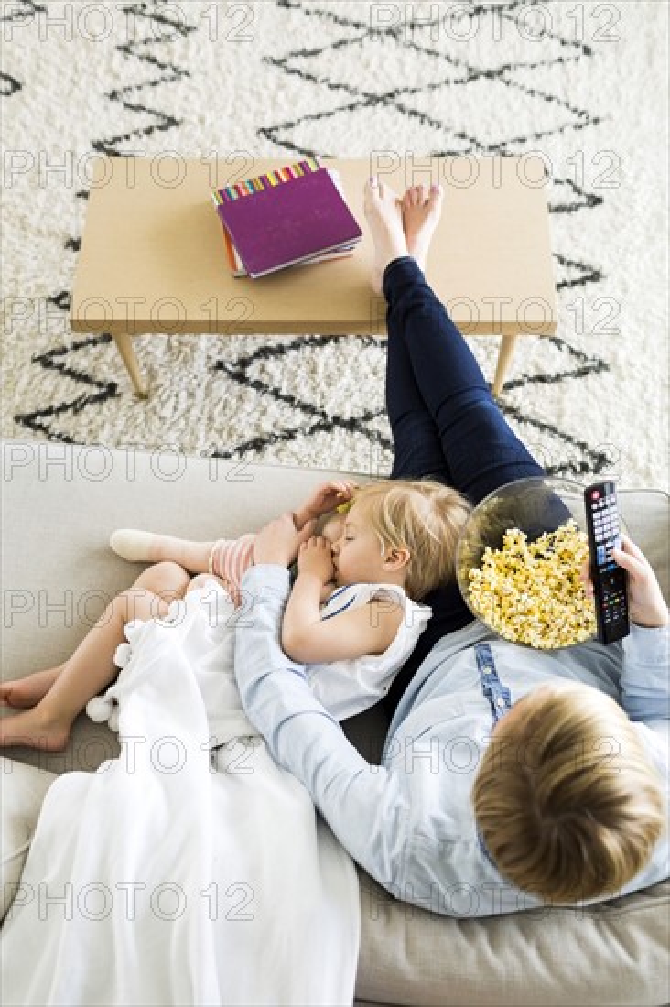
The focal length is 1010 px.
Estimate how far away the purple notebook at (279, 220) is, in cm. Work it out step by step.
Opposite edges: (224, 238), (349, 206)
Real size: about 20.5 cm
Apparent size = sqrt((349 - 224)^2 + (238 - 206)^2) = 129 px
Depth = focal length * real size / apparent size = 1010 * 20.5 / 129 = 160.5 cm
